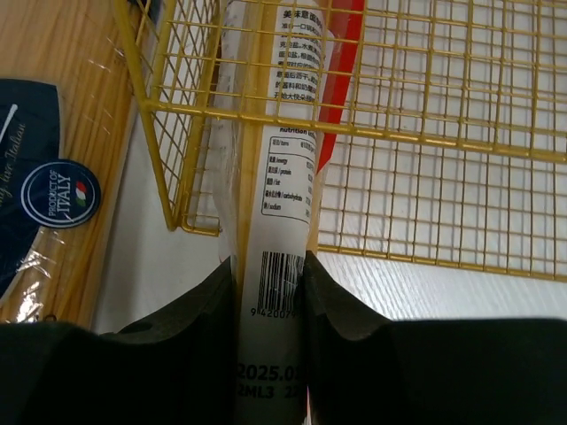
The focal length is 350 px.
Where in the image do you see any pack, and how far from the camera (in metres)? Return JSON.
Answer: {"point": [276, 168], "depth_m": 0.118}
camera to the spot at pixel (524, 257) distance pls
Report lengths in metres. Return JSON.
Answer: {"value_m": 0.190}
